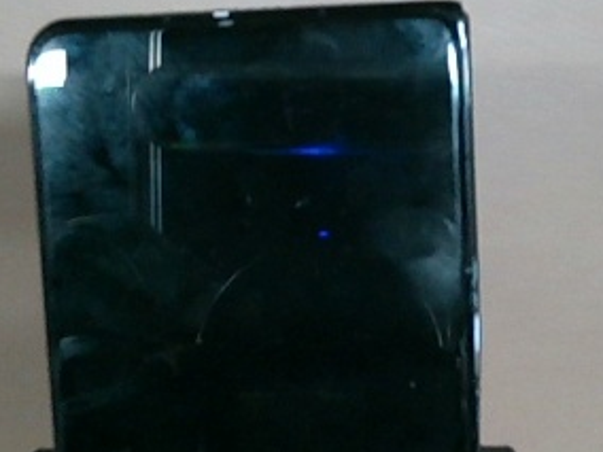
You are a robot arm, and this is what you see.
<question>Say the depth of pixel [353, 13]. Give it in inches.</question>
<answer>I'd say 5.1 in.</answer>
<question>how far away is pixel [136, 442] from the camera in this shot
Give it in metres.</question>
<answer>Looks like 0.142 m.</answer>
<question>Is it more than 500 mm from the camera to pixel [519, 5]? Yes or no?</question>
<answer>no</answer>
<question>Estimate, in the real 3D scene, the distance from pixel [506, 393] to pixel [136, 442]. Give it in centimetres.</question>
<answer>They're about 15.5 cm apart.</answer>
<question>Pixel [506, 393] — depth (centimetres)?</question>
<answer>I'd estimate 26.5 cm.</answer>
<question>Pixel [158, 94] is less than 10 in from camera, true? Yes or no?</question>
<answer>yes</answer>
